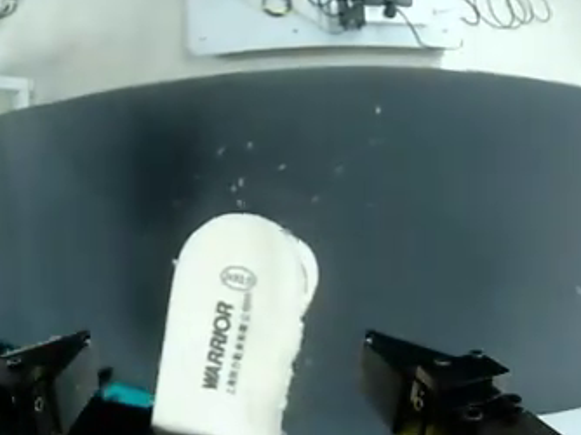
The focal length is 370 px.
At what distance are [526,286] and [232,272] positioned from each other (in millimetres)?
314

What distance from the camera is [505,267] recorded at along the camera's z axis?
322 millimetres

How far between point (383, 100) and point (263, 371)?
0.249 meters

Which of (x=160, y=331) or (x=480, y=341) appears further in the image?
(x=160, y=331)

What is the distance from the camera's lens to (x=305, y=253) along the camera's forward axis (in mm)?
341

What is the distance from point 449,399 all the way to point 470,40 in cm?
113.1

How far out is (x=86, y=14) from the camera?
1.079 metres

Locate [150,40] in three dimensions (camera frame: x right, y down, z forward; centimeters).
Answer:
(-44.7, -59.4, 106.1)

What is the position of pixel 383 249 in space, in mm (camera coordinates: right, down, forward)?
(89, 30, 341)

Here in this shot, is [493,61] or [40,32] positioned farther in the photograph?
[40,32]

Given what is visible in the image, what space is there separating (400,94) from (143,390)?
0.471 m

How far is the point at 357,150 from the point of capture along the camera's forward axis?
32.8 cm

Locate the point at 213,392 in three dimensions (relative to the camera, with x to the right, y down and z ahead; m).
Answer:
(-0.038, 0.094, 0.179)

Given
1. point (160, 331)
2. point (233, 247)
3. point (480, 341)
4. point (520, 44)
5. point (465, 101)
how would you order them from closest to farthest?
1. point (233, 247)
2. point (465, 101)
3. point (480, 341)
4. point (160, 331)
5. point (520, 44)

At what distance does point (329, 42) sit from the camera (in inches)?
35.73

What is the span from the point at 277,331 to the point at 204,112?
244 millimetres

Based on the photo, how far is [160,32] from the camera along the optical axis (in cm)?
104.8

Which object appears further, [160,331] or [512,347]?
[160,331]

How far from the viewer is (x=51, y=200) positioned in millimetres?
402

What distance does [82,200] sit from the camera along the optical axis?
1.282 ft

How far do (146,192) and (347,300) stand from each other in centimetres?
23.7

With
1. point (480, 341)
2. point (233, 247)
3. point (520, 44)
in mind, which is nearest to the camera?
point (233, 247)

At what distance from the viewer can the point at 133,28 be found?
3.483ft
